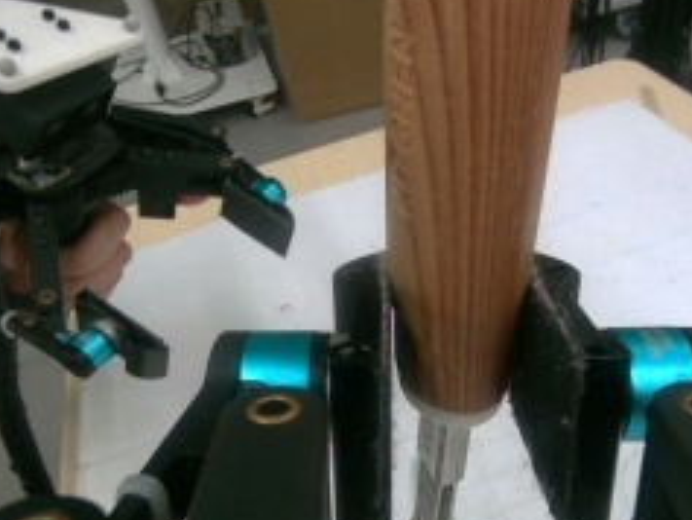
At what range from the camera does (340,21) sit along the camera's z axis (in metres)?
1.796

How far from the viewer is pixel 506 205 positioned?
0.254 feet

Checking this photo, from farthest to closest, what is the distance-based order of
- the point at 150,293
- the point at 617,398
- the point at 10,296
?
the point at 150,293 → the point at 10,296 → the point at 617,398

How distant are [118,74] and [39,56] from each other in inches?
86.23

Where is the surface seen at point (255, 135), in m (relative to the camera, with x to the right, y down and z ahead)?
(-0.267, -0.369, 1.931)

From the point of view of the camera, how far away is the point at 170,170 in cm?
30.1

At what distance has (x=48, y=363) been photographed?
1.364 metres

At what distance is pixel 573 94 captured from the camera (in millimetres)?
632

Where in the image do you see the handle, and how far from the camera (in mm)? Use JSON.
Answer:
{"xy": [483, 153], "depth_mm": 74}

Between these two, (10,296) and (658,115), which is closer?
(10,296)

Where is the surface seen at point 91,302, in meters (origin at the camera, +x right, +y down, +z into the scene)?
(-0.095, 0.016, 0.244)

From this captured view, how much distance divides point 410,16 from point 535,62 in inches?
0.58

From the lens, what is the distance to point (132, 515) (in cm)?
6.1

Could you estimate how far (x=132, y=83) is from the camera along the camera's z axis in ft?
7.114

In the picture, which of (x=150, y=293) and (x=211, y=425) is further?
(x=150, y=293)

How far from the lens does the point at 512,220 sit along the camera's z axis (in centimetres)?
7.9

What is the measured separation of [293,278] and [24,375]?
3.630 ft

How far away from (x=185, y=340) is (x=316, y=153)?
0.258 meters
